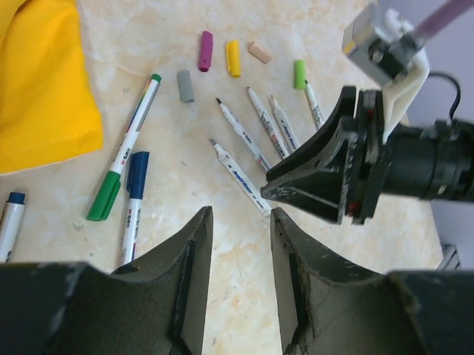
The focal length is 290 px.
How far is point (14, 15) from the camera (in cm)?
19.4
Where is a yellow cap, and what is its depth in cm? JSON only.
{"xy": [232, 46], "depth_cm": 32.3}
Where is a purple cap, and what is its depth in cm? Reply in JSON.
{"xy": [206, 41], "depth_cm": 30.3}
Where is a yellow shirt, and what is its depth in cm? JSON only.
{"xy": [49, 115], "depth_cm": 19.9}
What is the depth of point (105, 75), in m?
0.247
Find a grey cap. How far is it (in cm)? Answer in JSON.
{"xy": [183, 77], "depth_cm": 28.5}
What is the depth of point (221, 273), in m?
0.293
